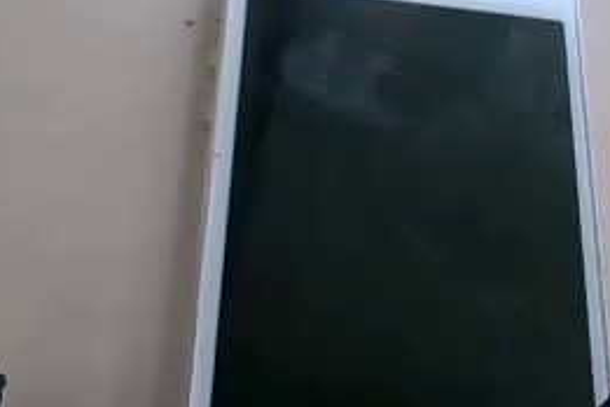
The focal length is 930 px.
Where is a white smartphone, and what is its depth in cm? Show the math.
Position in the image: (403, 312)
Endpoints: (196, 301), (605, 342)
Size in the image = √((605 − 196)² + (342 − 301)²) = 411 px
Physical size ≈ 5.4 cm
Distance from the camera = focal length × physical size ÷ size in the image = 930 × 5.4 ÷ 411 = 12.2 cm
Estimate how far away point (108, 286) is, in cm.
12.2
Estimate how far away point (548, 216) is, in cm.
12.8
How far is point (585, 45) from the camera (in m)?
0.143
